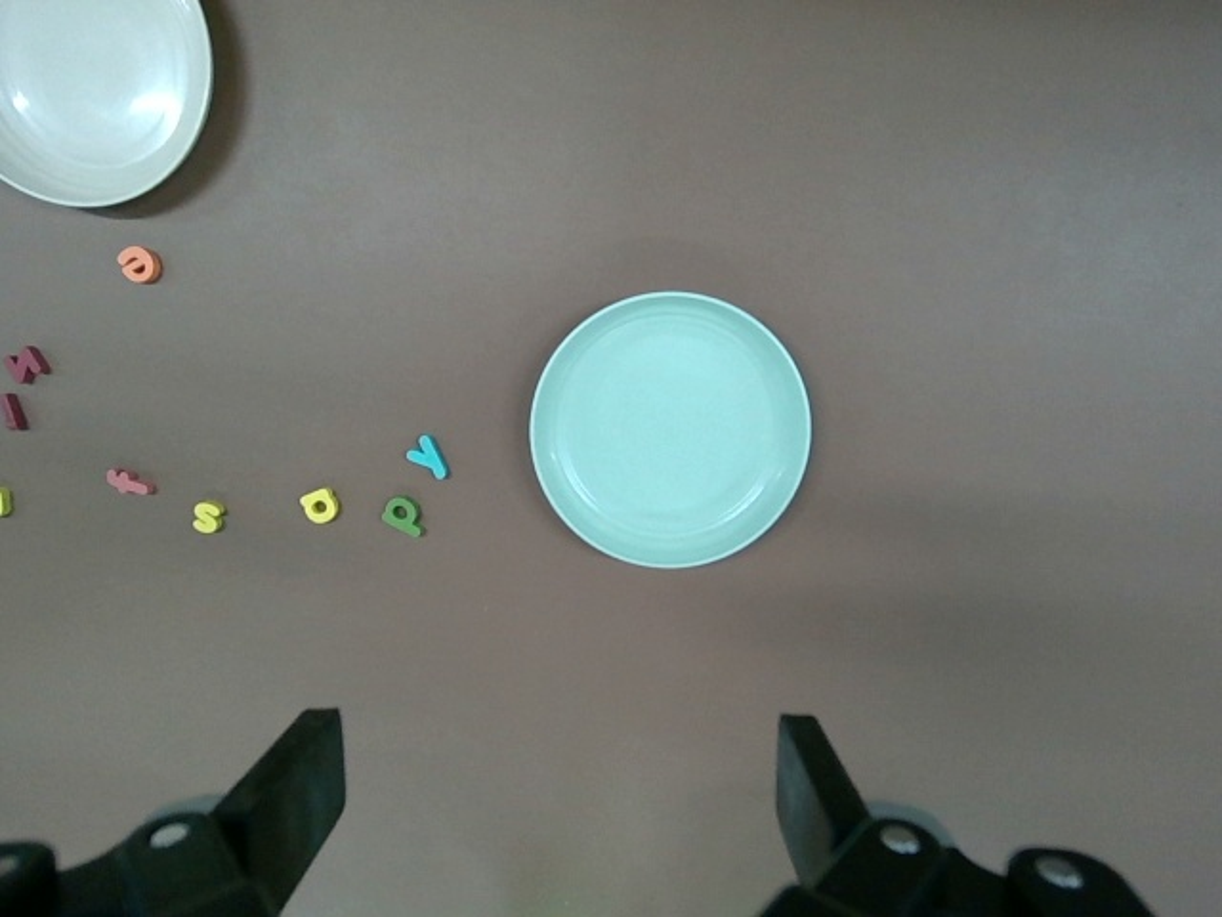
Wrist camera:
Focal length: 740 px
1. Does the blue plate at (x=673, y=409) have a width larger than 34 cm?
No
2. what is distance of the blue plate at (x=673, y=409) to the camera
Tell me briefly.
Maybe 54.2 cm.
